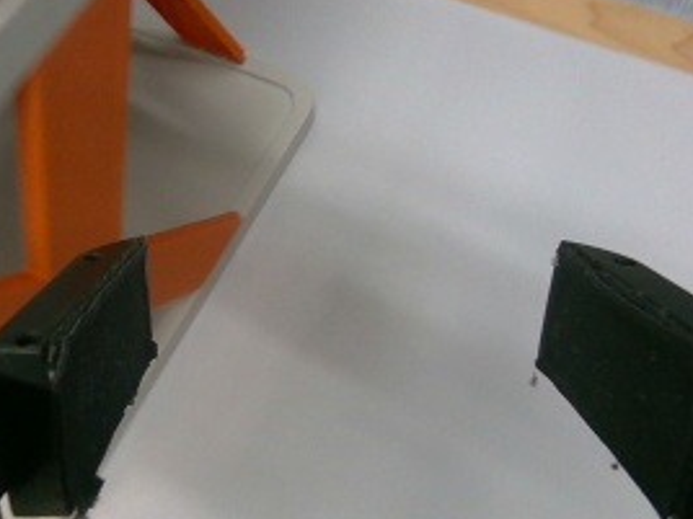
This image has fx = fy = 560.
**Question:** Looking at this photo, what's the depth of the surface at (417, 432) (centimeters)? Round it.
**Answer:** 24 cm.

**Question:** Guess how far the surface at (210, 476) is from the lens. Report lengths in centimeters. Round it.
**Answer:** 23 cm.

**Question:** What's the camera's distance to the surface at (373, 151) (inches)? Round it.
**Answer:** 11 in.

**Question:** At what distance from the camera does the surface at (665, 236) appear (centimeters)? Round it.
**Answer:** 27 cm.

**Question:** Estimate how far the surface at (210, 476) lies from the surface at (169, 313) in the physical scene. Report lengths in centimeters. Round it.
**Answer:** 7 cm.

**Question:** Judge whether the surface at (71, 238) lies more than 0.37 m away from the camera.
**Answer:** No.

